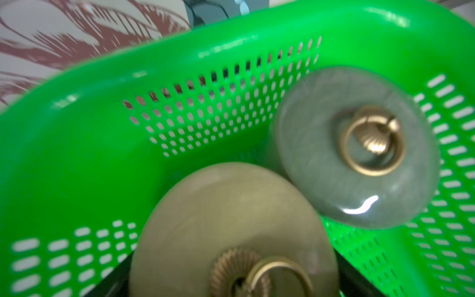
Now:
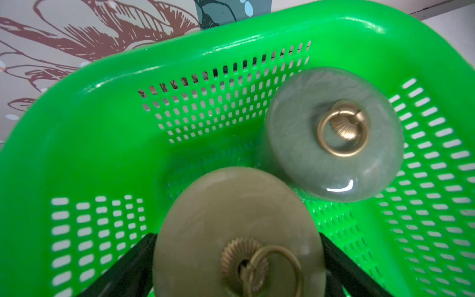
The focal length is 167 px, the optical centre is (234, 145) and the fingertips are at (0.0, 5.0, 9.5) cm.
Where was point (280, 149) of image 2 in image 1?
[292, 163]
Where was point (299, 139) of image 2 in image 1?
[317, 152]
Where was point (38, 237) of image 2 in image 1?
out of view
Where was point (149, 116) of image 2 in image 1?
[138, 129]
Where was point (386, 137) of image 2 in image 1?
[421, 149]
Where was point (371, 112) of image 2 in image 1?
[404, 118]
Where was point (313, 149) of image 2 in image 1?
[334, 165]
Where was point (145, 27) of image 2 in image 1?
[129, 33]
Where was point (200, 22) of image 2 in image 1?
[191, 25]
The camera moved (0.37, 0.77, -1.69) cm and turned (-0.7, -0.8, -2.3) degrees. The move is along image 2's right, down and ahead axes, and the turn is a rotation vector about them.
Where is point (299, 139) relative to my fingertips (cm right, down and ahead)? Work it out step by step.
In image 1: (317, 152)
Lens distortion: small
With the camera's turn undone = (317, 152) rotated by (0.7, 0.8, 2.3) degrees = (320, 153)
Disparity in x = 320 − 299 = 21 px
Pixels from centre = 320 − 234 = 86 px
Depth = (focal length × move right − pixels from centre × move ahead) ÷ disparity = (167 × 0.37 − 86 × (-1.69)) ÷ 21 = (61.79 − (-145.34)) ÷ 21 = 207.13 ÷ 21 = 9.9 cm
Right of the camera = (x − centre x) × depth ÷ focal length = (299 − 234) × 9.9 ÷ 167 = 3.9 cm
Down from the camera = (y − centre y) × depth ÷ focal length = (139 − 145) × 9.9 ÷ 167 = -0.4 cm
Offset = (right, down, depth) − fingertips = (3.9, -0.4, 9.9) − (0.0, 5.0, 9.5) = (3.9, -5.4, 0.4) cm
Is that point where the fingertips would close? no
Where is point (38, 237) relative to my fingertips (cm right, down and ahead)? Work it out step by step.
In image 1: out of view, so can't triangulate
Depth by eye ≈ 7.9 cm
Right of the camera ≈ -9.3 cm
Down from the camera ≈ 4.1 cm
Offset = (right, down, depth) − fingertips = (-9.3, 4.1, 7.9) − (0.0, 5.0, 9.5) = (-9.3, -0.9, -1.6) cm
Is that point where the fingertips would close? no
